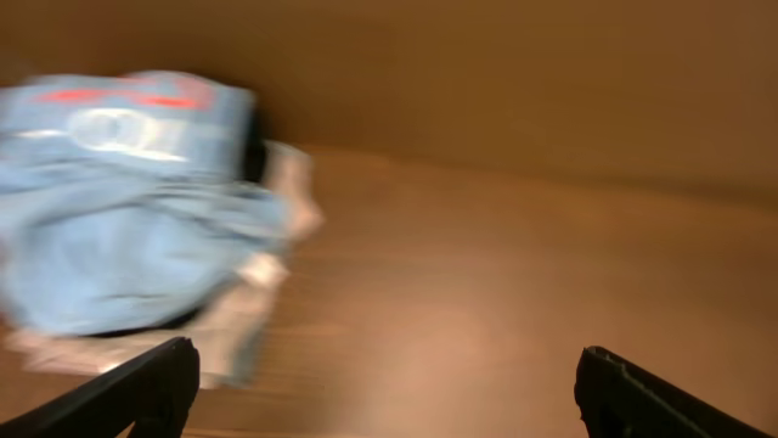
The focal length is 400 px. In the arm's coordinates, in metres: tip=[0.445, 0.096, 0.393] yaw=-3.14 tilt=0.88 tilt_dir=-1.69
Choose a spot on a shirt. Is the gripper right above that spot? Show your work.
Shirt: at (116, 200)
Spot straight below the gripper: (335, 388)
Error right in the picture: about -0.223 m
Error up in the picture: about 0.158 m
Picture right, in the arm's axes = (cos(yaw), sin(yaw)) = (cos(-3.14), sin(-3.14)) = (-1.000, -0.002)
Picture up, in the arm's axes = (-sin(yaw), cos(yaw)) = (0.002, -1.000)
Move = error right * picture right + error up * picture up = -0.223 * (-1.000, -0.002) + 0.158 * (0.002, -1.000) = (0.223, -0.158) m
Goal = tip + move = (0.445, 0.096) + (0.223, -0.158) = (0.668, -0.062) m
Distance to move = sqrt(0.223^2 + (-0.158)^2) = 0.273 m
Lined up (within 0.02 m)? 0.273 >= 0.02, so no
